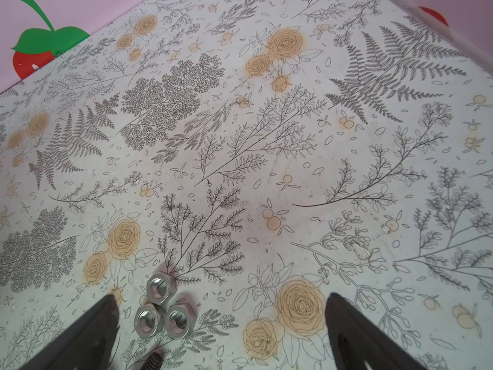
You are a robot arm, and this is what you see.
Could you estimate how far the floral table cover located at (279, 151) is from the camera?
22.0 cm
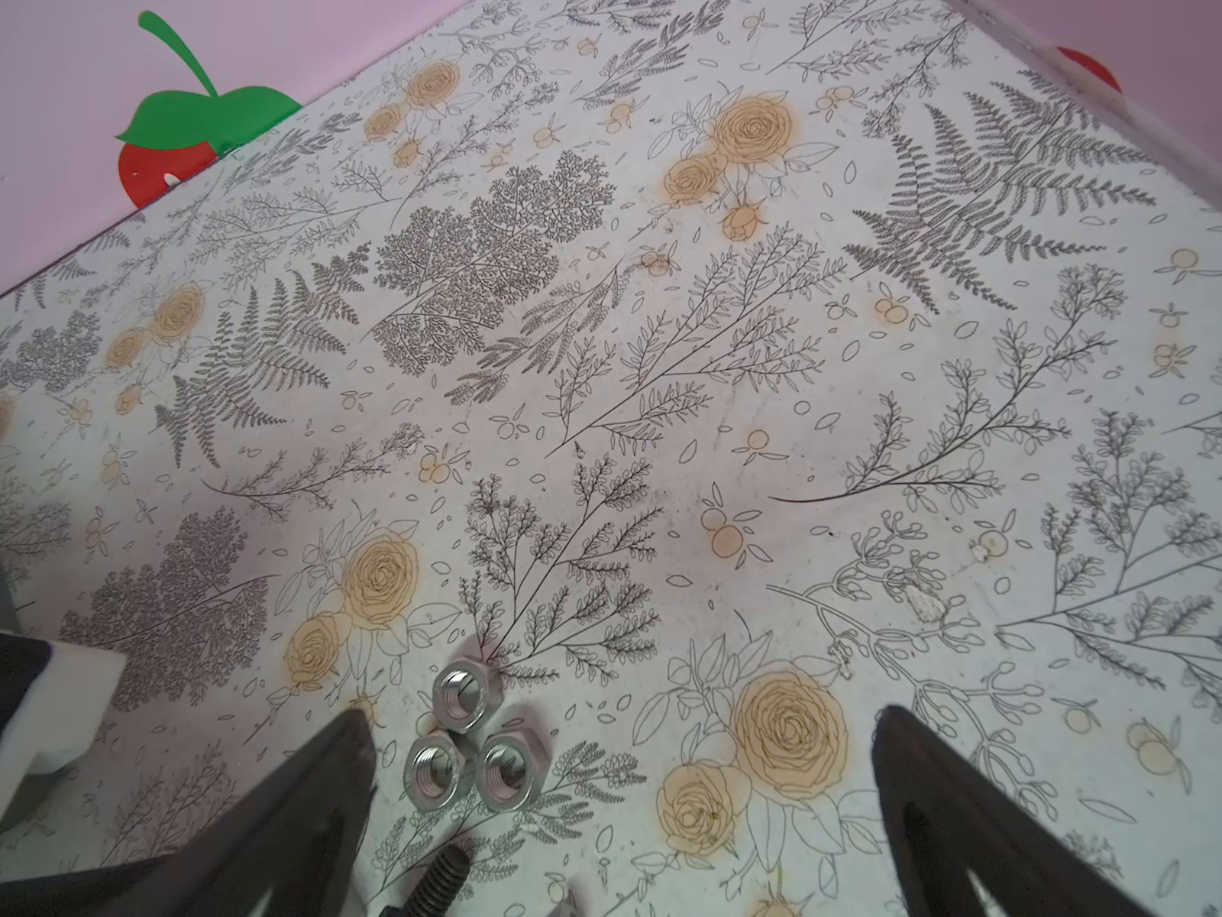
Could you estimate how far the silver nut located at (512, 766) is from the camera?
19.6 cm
